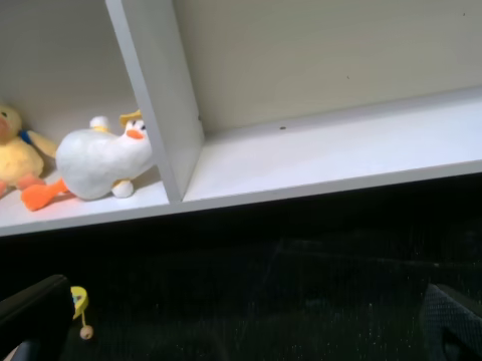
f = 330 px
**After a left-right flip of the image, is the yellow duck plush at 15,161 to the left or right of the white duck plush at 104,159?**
right

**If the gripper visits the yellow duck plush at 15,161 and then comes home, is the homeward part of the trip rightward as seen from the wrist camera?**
yes

